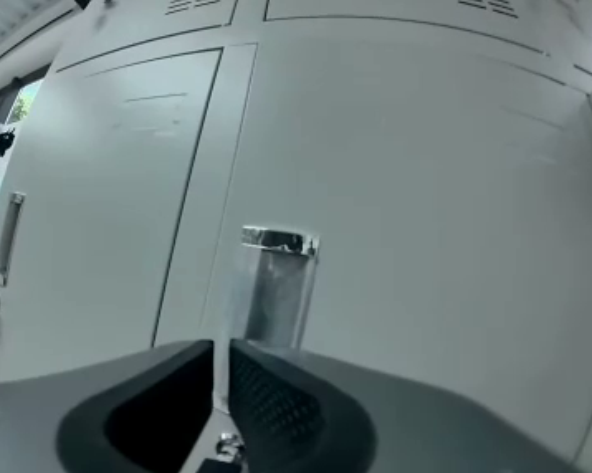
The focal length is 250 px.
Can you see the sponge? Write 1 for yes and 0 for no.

0

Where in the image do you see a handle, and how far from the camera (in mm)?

(275, 288), 135mm

